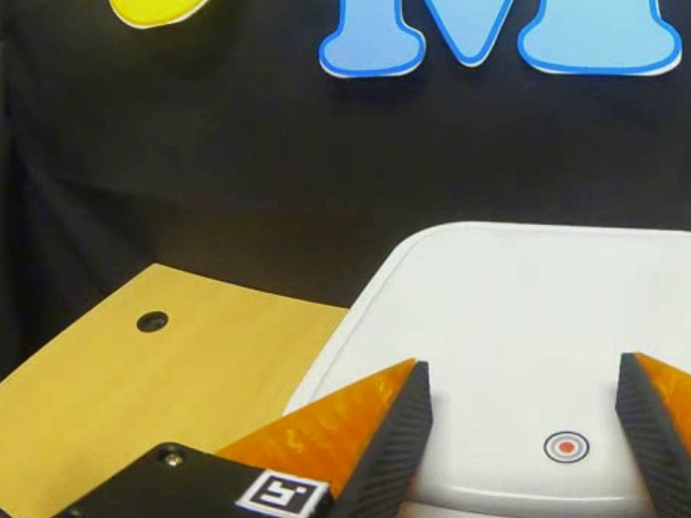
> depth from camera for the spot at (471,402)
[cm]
16.4 centimetres
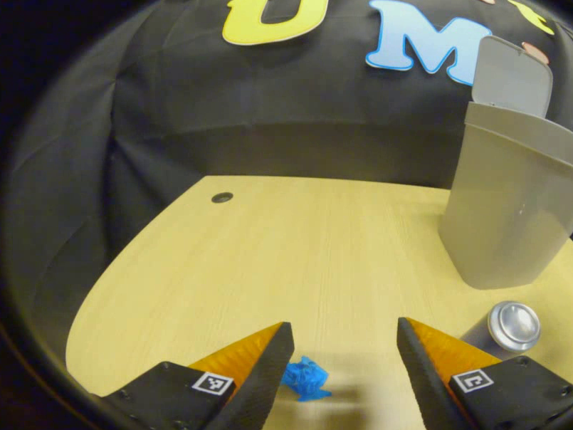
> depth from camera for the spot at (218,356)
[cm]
9.6 centimetres
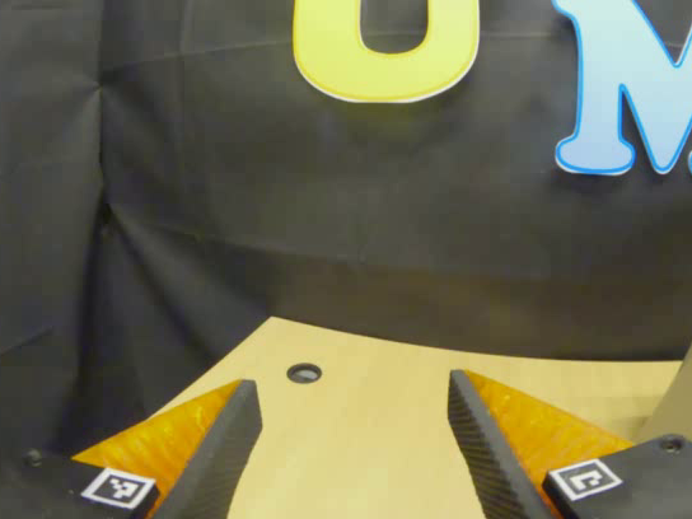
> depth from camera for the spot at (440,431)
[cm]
53.7 centimetres
